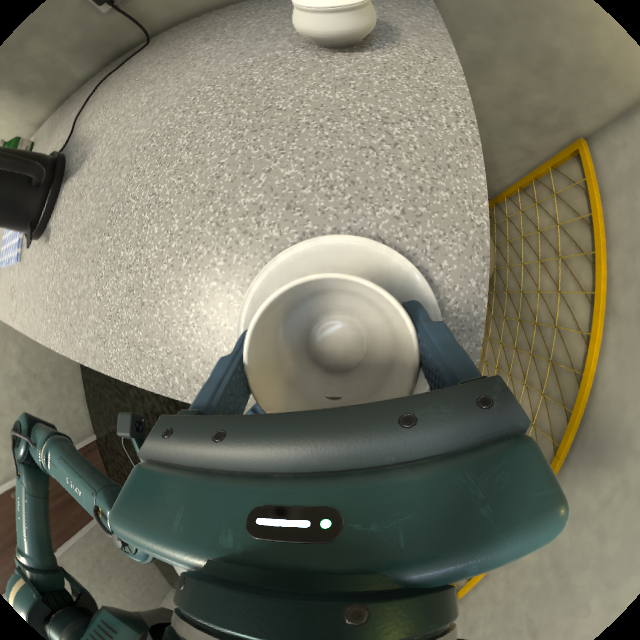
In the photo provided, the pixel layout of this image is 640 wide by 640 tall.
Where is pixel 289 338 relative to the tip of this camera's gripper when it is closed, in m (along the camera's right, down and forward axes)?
(-0.026, 0.006, 0.012)

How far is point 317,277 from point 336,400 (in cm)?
8.5

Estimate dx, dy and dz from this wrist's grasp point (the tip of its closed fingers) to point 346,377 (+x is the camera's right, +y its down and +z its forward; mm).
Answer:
(12, 34, 18)

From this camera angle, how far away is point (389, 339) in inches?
5.93

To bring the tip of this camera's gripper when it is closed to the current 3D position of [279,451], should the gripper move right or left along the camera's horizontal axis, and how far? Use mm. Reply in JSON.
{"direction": "left", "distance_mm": 16}

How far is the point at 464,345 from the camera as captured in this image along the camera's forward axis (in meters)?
0.179

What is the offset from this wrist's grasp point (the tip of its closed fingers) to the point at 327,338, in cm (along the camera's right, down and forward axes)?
(-0.1, 0.7, 2.1)

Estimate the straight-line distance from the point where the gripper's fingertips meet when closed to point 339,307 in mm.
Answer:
19

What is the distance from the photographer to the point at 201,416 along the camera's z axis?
0.071 meters

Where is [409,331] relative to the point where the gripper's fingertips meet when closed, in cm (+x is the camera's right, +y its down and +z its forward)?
(3.5, 0.0, -4.0)

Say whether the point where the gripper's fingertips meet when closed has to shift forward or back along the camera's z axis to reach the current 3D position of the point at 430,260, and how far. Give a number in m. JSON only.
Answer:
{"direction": "forward", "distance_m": 0.025}

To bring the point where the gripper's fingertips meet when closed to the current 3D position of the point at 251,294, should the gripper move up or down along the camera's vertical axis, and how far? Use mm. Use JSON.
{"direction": "up", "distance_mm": 24}

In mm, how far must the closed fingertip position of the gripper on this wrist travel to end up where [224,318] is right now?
101

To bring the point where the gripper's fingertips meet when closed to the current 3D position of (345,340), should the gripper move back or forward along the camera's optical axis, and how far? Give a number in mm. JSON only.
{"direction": "forward", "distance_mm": 19}

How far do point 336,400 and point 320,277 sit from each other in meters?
0.085

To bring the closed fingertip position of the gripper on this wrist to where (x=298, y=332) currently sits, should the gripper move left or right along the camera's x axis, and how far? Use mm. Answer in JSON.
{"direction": "left", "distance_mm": 21}

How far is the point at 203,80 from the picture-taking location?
0.184 meters

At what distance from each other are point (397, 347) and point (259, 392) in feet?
0.267

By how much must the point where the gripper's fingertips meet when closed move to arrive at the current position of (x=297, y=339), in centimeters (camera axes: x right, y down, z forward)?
(-2.2, 0.7, 1.7)

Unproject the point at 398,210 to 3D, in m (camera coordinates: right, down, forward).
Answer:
(0.060, -0.084, 0.177)
